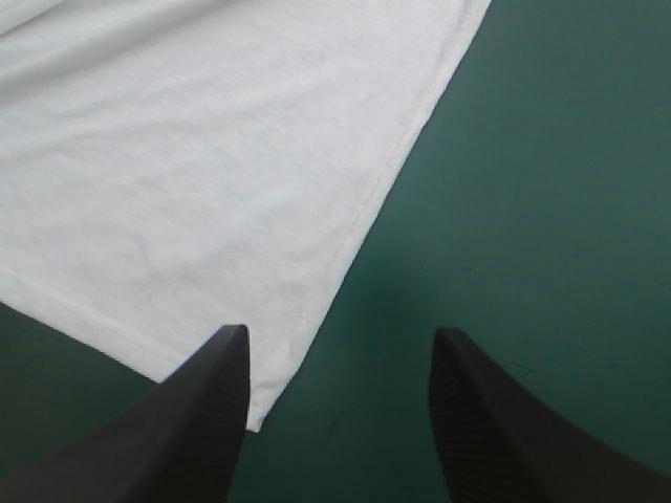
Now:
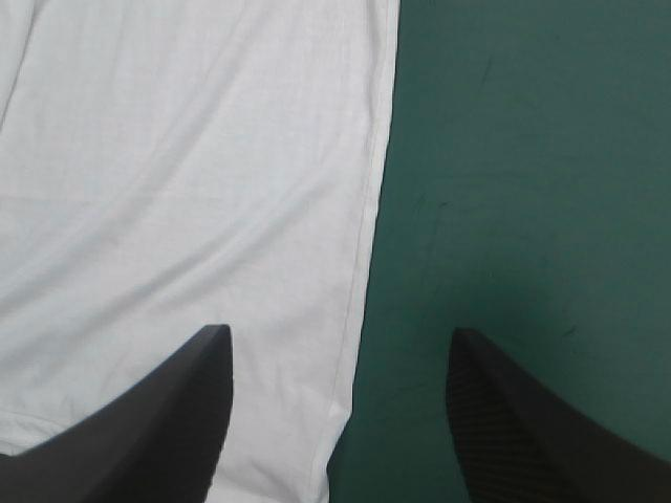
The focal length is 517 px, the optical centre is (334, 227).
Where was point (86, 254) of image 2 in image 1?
out of view
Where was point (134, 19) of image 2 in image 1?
out of view
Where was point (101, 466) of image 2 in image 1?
on the gripper
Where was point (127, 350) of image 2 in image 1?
out of view
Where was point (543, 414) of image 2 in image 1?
on the gripper
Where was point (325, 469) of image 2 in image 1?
hidden
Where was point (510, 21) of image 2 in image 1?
out of view
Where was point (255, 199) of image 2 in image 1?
out of view
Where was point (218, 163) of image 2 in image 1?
out of view
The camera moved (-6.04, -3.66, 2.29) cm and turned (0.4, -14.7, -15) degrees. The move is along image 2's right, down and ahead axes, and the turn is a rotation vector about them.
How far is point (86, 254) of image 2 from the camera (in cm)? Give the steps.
Match in image 1: out of view, so can't triangulate
Depth by eye ≈ 35.4 cm
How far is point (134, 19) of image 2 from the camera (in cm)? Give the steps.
Match in image 1: out of view, so can't triangulate
Depth by eye ≈ 37.1 cm
